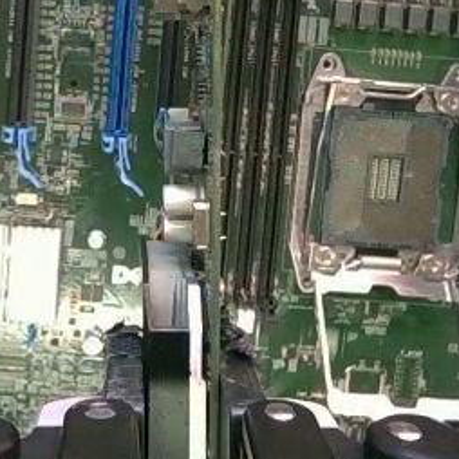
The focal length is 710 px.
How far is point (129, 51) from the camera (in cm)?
29.3
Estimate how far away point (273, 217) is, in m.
0.304
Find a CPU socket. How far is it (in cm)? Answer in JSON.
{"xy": [384, 172], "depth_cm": 30.4}
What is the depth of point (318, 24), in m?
0.300
